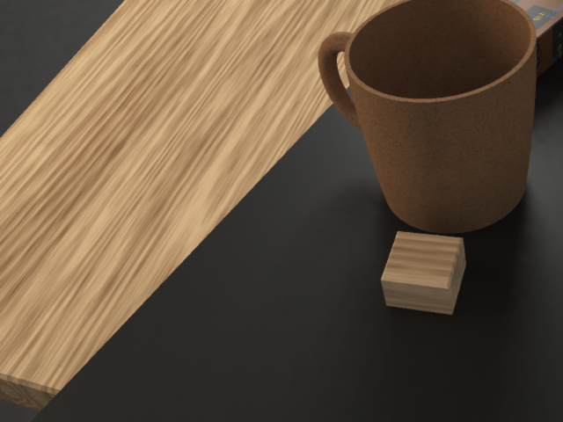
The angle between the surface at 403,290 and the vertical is 0 deg.
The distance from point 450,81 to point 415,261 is 110 millimetres.
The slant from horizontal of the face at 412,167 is 86 deg.
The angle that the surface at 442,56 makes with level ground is 86 deg.
